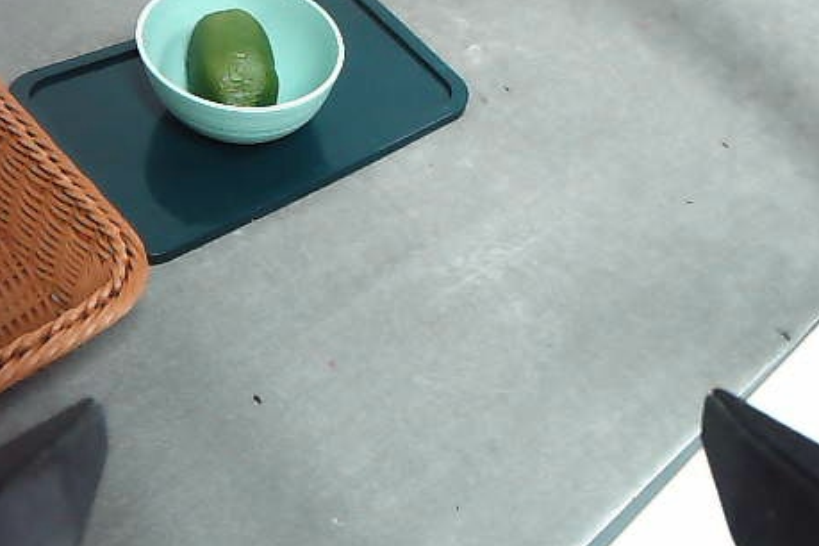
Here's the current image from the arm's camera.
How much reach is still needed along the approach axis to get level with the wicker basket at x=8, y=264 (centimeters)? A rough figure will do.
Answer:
about 28cm
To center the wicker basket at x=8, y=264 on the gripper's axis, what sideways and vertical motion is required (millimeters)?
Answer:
left 205mm, then down 95mm
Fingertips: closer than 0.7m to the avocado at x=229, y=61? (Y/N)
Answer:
Y
